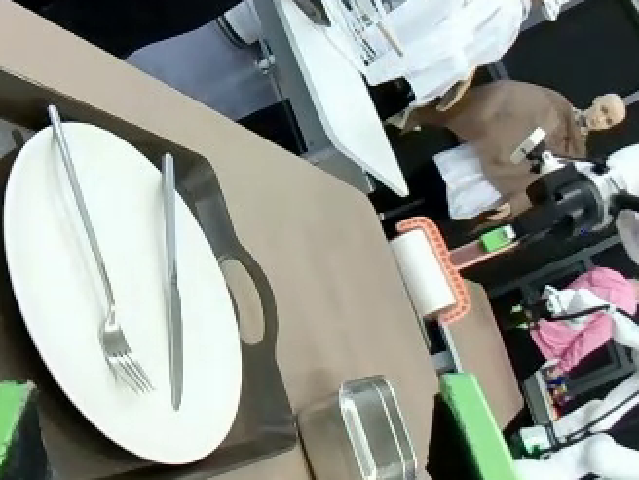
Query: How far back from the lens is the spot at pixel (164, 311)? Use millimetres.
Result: 520 millimetres.
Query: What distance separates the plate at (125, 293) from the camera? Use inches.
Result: 19.1 inches.
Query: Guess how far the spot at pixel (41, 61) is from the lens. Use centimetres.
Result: 51.7 centimetres.
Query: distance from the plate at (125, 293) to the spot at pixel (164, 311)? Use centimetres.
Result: 4.4 centimetres.
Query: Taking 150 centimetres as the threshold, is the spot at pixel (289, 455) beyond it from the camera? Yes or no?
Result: No.
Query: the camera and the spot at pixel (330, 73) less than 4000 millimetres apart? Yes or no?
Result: Yes.
